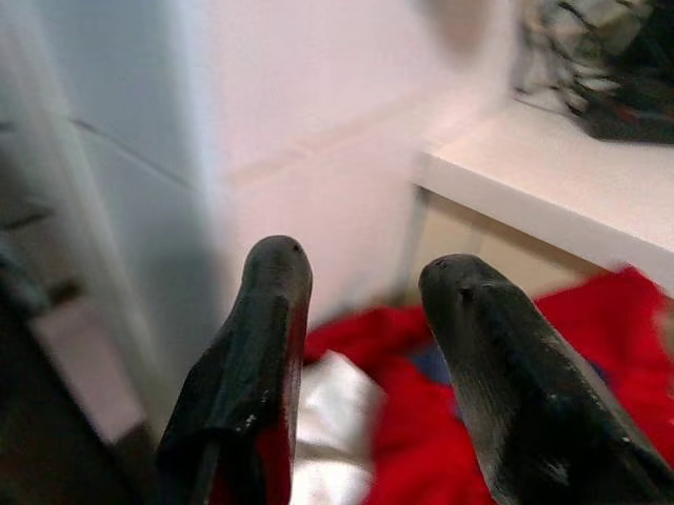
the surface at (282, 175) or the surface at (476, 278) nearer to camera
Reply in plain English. the surface at (476, 278)
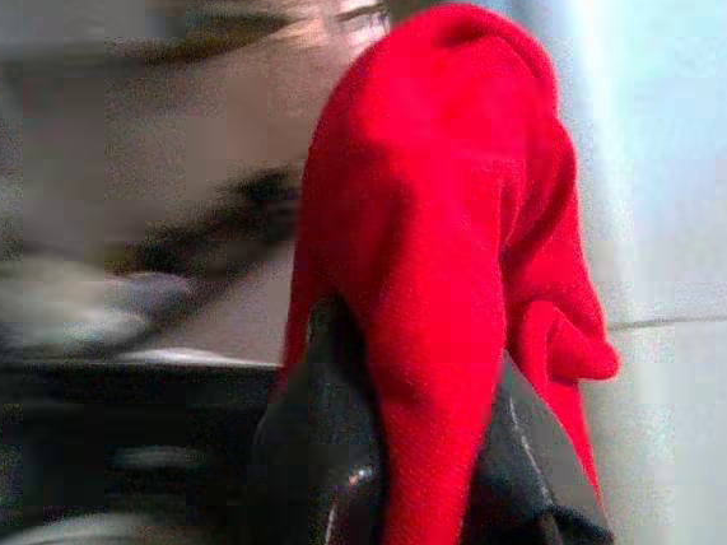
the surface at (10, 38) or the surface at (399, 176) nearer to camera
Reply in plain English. the surface at (399, 176)
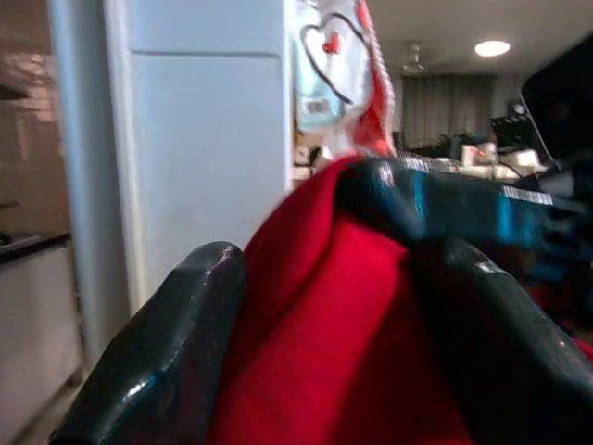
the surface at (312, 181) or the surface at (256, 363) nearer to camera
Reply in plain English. the surface at (256, 363)
